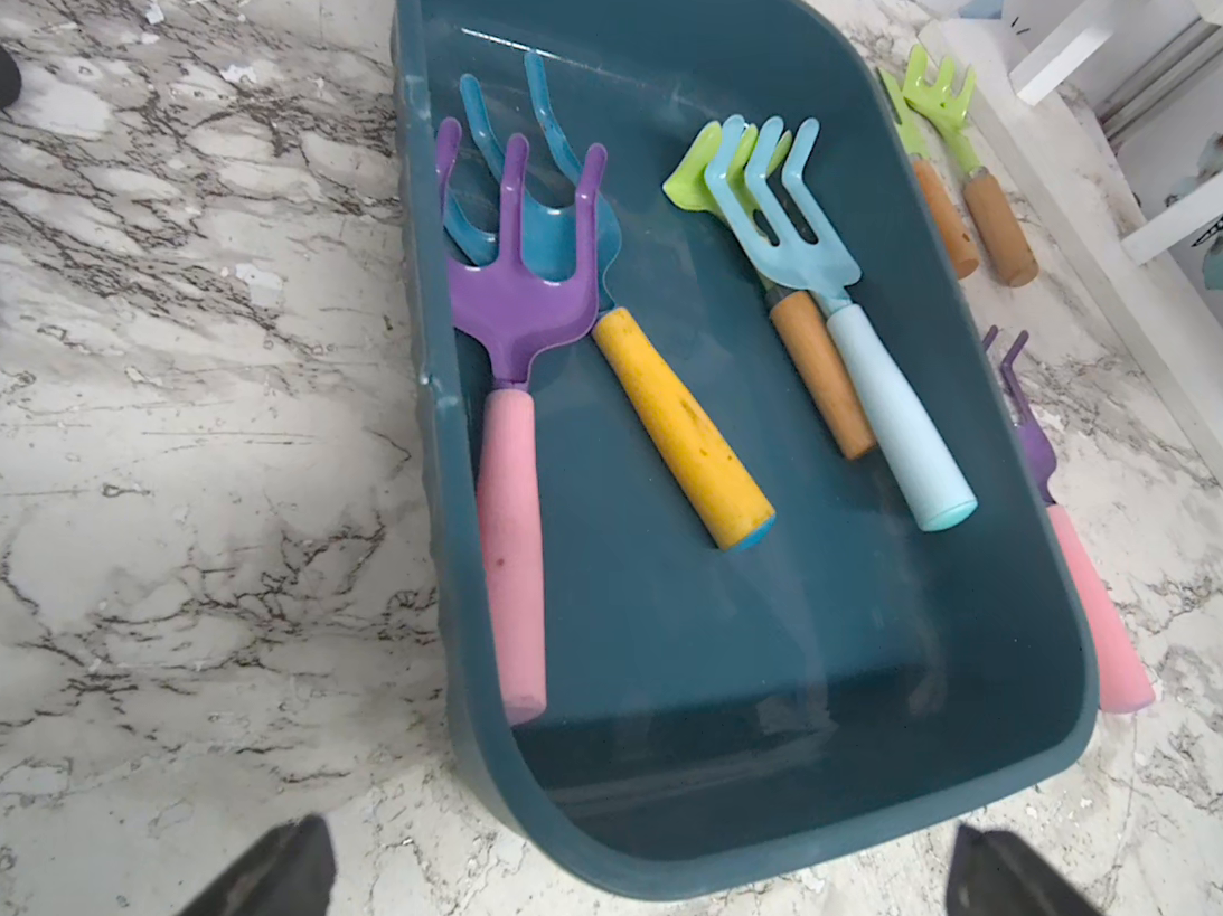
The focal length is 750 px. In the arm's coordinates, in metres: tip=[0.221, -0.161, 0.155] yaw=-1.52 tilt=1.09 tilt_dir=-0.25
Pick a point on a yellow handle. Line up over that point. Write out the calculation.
Yellow handle: at (733, 509)
Going straight down, the gripper lands at: (372, 889)
Error right in the image ~ 0.106 m
Error up in the image ~ 0.117 m
Image right, in the arm's axes = (cos(yaw), sin(yaw)) = (cos(-1.52), sin(-1.52)) = (0.051, -0.999)
Image up, in the arm's axes = (-sin(yaw), cos(yaw)) = (0.999, 0.051)
Move = error right * image right + error up * image up = 0.106 * (0.051, -0.999) + 0.117 * (0.999, 0.051) = (0.122, -0.100) m
Goal = tip + move = (0.221, -0.161) + (0.122, -0.100) = (0.343, -0.261) m
Length of the move = sqrt(0.122**2 + (-0.100)**2) = 0.158 m
Already lined up (within 0.02 m)? 0.158 >= 0.02, so no
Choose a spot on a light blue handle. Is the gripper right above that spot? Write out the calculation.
Light blue handle: at (912, 443)
Going straight down, the gripper lands at: (372, 889)
Error right in the image ~ 0.190 m
Error up in the image ~ 0.158 m
Image right, in the arm's axes = (cos(yaw), sin(yaw)) = (cos(-1.52), sin(-1.52)) = (0.051, -0.999)
Image up, in the arm's axes = (-sin(yaw), cos(yaw)) = (0.999, 0.051)
Move = error right * image right + error up * image up = 0.190 * (0.051, -0.999) + 0.158 * (0.999, 0.051) = (0.168, -0.182) m
Goal = tip + move = (0.221, -0.161) + (0.168, -0.182) = (0.389, -0.343) m
Length of the move = sqrt(0.168**2 + (-0.182)**2) = 0.248 m
Lined up (within 0.02 m)? 0.248 >= 0.02, so no
